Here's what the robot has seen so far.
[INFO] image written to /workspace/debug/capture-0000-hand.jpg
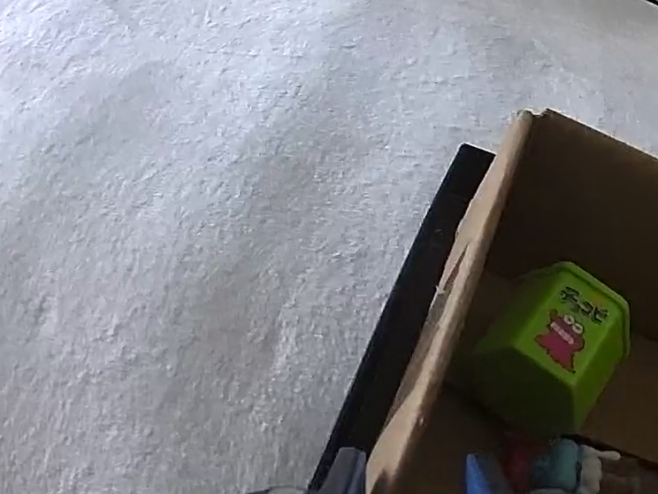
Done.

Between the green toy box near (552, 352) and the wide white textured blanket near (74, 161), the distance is 27.2 cm.
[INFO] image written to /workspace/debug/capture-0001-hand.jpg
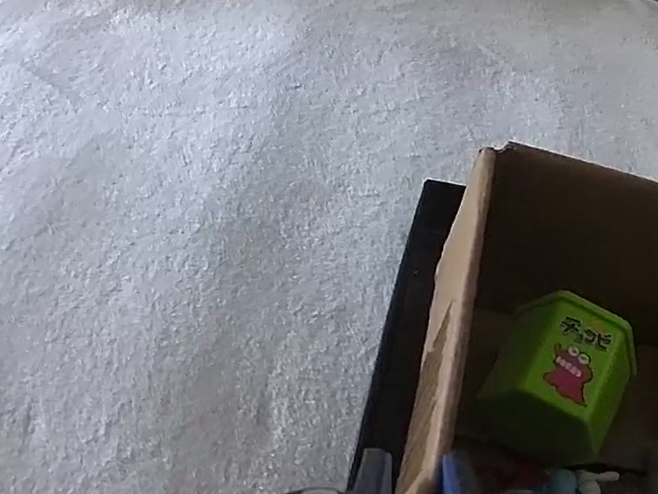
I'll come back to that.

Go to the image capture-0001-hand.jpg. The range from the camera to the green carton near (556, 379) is 22.9 cm.
